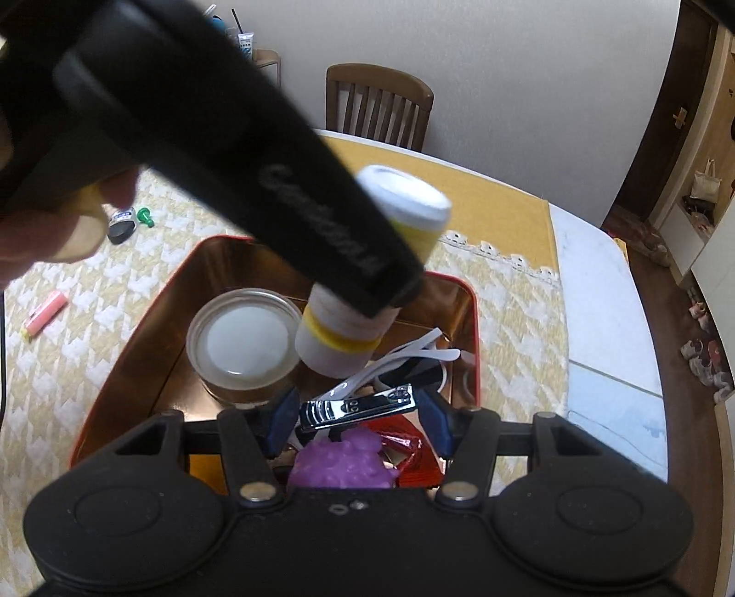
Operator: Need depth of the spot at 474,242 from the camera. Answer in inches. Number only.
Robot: 13.1
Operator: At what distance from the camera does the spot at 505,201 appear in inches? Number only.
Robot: 15.7
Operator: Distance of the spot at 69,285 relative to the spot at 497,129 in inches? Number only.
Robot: 45.5
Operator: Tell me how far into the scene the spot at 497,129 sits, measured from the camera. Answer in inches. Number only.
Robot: 36.8
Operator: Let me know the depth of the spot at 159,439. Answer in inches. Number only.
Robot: 3.0
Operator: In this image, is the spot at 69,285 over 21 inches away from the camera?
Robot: no
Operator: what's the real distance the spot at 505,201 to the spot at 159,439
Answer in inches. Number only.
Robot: 17.3
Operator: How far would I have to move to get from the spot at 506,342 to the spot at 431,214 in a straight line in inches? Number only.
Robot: 6.4
